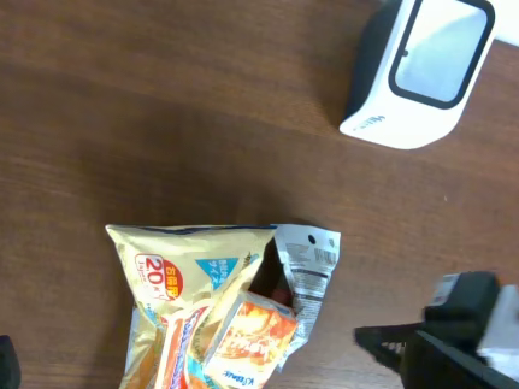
Relative to the gripper, is the yellow snack bag seen at (170,325) on the left?
=> Yes
Tell me how far into the scene the yellow snack bag seen at (170,325) sits, measured from the camera. Use cm.
=> 27.3 centimeters
